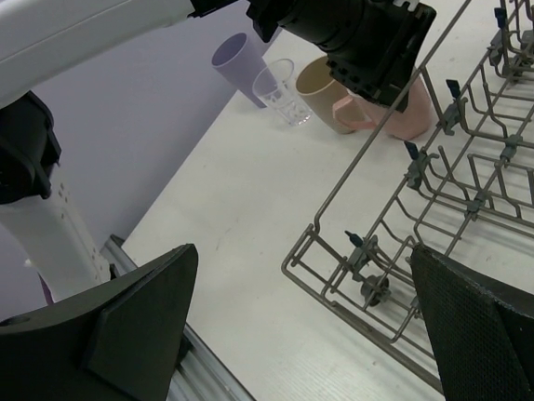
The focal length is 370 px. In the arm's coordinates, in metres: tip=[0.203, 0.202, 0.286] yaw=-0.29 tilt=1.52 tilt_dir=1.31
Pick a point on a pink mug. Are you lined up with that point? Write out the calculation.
Pink mug: pixel (407, 125)
Going straight down, the gripper lands at: (455, 367)
Gap right in the image: about 0.018 m (measured in the arm's xy plane; from this camera angle, the point appears left of the landing spot)
Gap up in the image: about 0.272 m
Image right, in the arm's axes = (cos(yaw), sin(yaw)) = (cos(-0.29), sin(-0.29)) = (0.958, -0.286)
Image up, in the arm's axes = (-sin(yaw), cos(yaw)) = (0.286, 0.958)
Move = gap right * image right + gap up * image up = 0.018 * (0.958, -0.286) + 0.272 * (0.286, 0.958) = (0.095, 0.255) m
Target = tip + move = (0.203, 0.202) + (0.095, 0.255) = (0.298, 0.457) m
Distance to move = sqrt(0.095^2 + 0.255^2) = 0.272 m
Lined up (within 0.02 m)? 0.272 >= 0.02, so no
